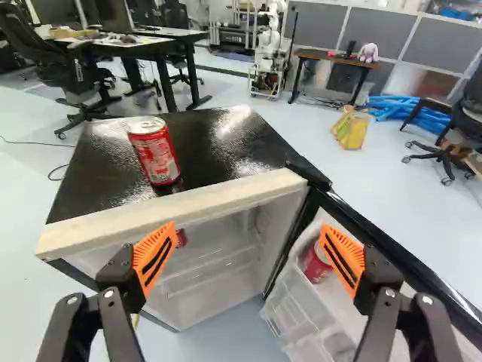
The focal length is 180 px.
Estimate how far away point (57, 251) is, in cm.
23.5
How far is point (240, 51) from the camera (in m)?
4.962
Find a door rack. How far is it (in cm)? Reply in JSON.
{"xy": [297, 300], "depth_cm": 45.4}
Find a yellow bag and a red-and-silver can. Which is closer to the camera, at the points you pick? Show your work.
Yellow bag: at (349, 129), depth ≈ 189.5 cm
Red-and-silver can: at (155, 150), depth ≈ 27.5 cm
Compare the depths: 27.5 < 189.5
Closer: red-and-silver can
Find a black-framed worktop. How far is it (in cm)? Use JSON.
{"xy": [144, 45], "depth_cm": 134.9}
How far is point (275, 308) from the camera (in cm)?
62.6
